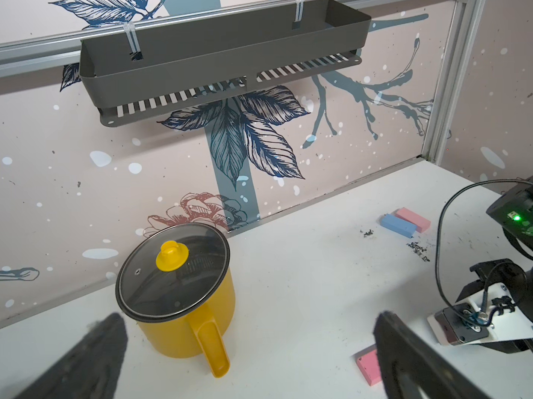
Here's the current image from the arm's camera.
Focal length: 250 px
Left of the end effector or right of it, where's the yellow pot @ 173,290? left
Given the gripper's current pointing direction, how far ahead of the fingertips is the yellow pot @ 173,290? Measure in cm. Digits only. 18
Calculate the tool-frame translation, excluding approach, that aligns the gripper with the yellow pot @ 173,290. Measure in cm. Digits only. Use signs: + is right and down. -10, 20
